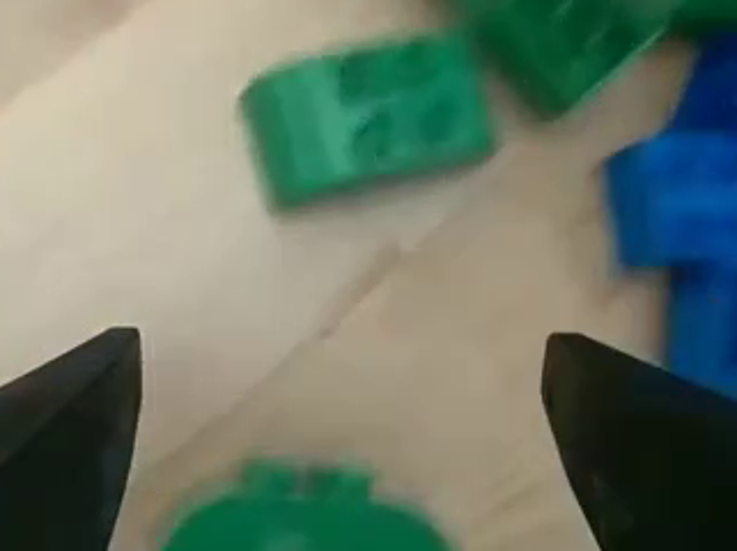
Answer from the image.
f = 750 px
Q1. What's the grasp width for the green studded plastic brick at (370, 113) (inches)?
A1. From the image, the width of the green studded plastic brick at (370, 113) is estimated at 1.3 inches.

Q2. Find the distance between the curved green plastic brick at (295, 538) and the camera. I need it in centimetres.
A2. The curved green plastic brick at (295, 538) is at a depth of 14.9 centimetres.

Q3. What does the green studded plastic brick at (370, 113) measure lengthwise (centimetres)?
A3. Based on the photo, the length of the green studded plastic brick at (370, 113) is estimated at 5.9 centimetres.

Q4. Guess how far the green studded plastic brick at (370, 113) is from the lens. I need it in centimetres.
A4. Seen from the camera, the green studded plastic brick at (370, 113) lies at a depth of 18.4 centimetres.

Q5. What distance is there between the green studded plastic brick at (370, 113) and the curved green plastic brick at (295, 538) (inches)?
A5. The actual distance between the green studded plastic brick at (370, 113) and the curved green plastic brick at (295, 538) is close to 3.9 inches.

